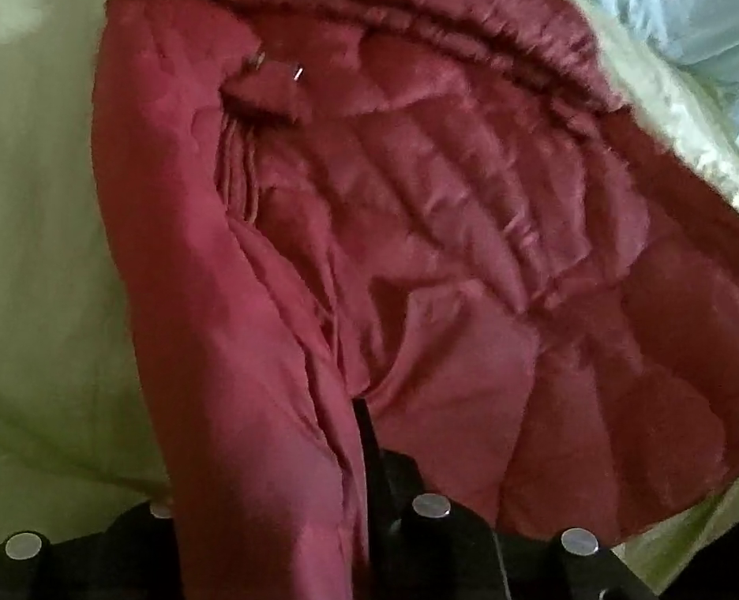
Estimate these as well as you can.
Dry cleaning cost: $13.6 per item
quick q: the dark red quilted jacket located at <435, 240> under 15cm from the cam? Answer yes or no.
no

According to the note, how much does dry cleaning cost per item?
$13.6 per item

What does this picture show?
A red quilted jacket lies on pale greenish fabric, with black gripper parts bearing silver discs along the bottom edge.

The spot at <373, 53> is it farther from camera than the spot at <214, 45>? Answer yes or no.
yes

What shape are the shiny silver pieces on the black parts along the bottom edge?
They are round, like small discs.

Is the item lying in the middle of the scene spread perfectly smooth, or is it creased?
It is creased, with many wrinkles and folds.

At what distance from the camera does the spot at <93, 55> appear? (in cm)
approximately 22.6cm

